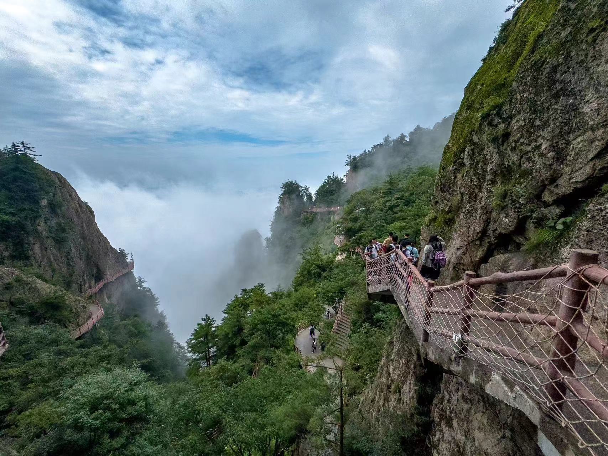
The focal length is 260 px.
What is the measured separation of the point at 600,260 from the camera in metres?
3.02

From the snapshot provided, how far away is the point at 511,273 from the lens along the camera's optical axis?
1.99 m

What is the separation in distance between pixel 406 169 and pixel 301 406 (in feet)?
104

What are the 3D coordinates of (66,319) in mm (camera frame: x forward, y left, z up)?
(17828, 16172, -6243)

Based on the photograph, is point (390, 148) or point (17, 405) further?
point (390, 148)

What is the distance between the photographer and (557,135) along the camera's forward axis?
3.86m

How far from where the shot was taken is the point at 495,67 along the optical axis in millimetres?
5828

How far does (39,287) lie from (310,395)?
67.8 feet

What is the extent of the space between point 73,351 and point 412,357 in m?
17.4

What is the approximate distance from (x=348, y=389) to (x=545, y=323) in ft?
23.1

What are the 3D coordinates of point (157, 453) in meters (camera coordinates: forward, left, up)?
(6.52, 3.63, -5.61)

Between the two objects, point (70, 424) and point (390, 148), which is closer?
point (70, 424)

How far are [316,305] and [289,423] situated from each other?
32.0 ft

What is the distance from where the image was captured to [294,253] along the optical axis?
153ft

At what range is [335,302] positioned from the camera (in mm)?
17109

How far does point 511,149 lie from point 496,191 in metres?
0.74

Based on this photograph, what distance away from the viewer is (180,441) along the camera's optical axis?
24.6ft

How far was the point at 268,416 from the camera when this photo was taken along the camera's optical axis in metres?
7.83

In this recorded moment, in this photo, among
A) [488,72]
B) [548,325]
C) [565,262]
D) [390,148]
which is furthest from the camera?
[390,148]

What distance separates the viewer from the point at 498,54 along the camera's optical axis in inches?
238

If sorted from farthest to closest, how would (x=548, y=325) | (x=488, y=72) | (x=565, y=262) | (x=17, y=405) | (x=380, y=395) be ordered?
(x=17, y=405) > (x=380, y=395) > (x=488, y=72) > (x=565, y=262) > (x=548, y=325)

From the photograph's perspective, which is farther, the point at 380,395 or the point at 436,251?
the point at 380,395

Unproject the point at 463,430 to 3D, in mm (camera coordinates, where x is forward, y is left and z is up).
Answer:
(4309, -2625, -3331)
